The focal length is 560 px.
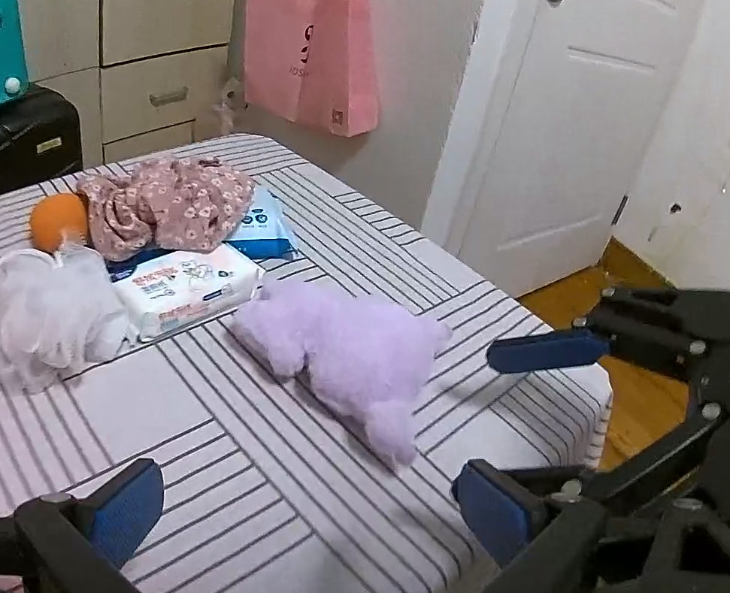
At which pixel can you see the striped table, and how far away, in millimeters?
(226, 445), 248 millimeters

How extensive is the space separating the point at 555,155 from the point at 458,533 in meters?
1.116

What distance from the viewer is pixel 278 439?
0.843 feet

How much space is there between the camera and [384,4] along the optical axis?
2.962 feet

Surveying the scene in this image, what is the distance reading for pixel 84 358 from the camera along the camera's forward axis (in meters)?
0.265

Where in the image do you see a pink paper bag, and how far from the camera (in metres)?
(310, 59), 0.989 metres

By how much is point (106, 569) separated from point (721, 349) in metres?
0.233

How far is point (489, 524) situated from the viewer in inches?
4.91

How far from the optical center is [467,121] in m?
0.933

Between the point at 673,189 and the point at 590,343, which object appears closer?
the point at 590,343

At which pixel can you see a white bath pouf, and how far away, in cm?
[49,316], 22.4 cm

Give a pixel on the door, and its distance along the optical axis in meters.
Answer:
(580, 69), 1.048 meters

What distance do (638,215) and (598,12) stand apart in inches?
32.93

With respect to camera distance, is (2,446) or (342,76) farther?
(342,76)

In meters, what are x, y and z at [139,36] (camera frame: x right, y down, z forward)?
(-0.465, -0.568, 1.043)

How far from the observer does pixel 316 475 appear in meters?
0.247

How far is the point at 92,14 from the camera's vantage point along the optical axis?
3.040 ft

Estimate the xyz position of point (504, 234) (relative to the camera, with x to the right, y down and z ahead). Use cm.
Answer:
(32.0, -14.3, 126.1)

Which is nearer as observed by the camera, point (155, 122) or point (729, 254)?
point (155, 122)

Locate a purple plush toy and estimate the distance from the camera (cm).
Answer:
(349,355), 26.1 cm

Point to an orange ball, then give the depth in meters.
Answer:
(59, 219), 0.304 meters

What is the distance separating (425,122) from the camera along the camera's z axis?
37.43 inches

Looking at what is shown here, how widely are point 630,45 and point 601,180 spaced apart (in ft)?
1.329
